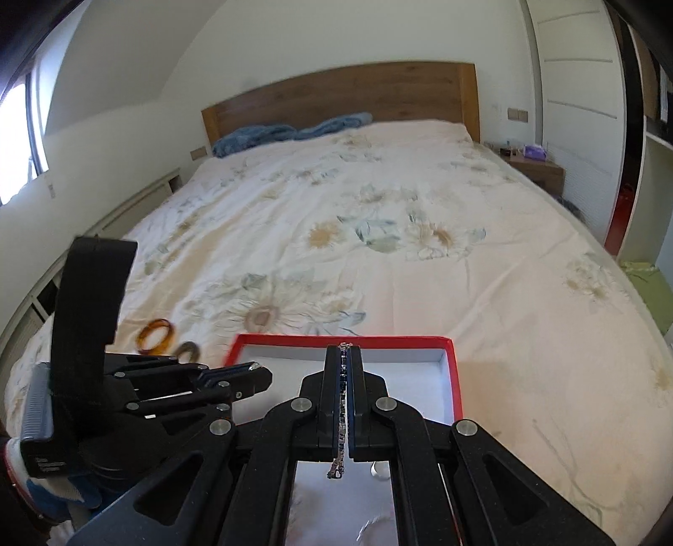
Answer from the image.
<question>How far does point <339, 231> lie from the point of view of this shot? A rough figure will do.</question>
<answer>18 inches</answer>
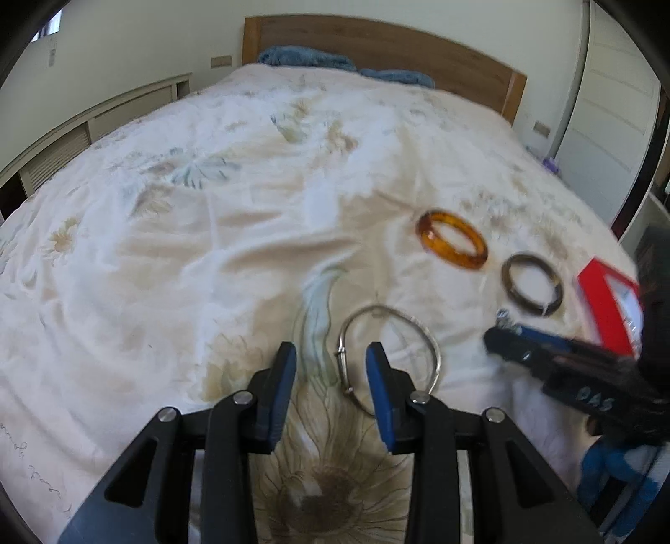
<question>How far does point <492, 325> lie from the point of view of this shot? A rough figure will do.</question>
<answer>7 inches</answer>
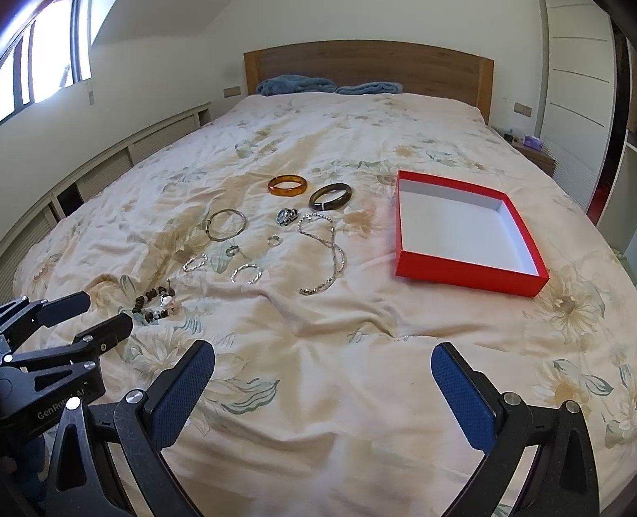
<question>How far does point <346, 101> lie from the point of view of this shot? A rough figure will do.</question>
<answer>47 inches</answer>
